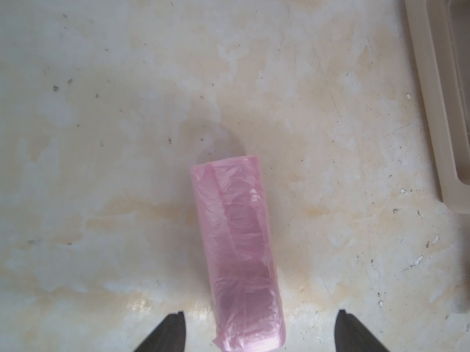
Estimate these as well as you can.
Looking through the camera, the pink roll at (227, 180) is about 0.105m away.
Relative to the gripper, the pink roll at (227, 180) is on the left.
